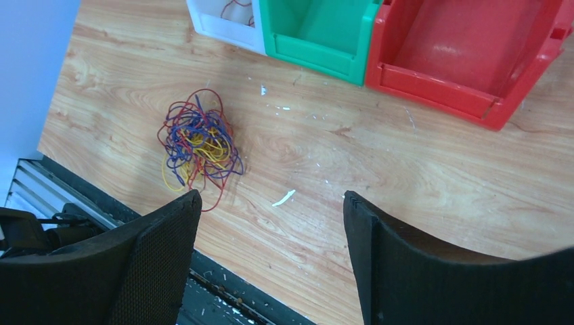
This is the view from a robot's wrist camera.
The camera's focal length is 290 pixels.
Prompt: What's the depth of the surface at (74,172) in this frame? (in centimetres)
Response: about 52.3 cm

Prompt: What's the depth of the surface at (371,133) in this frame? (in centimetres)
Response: about 30.4 cm

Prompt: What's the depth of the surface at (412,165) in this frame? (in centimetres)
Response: about 28.4 cm

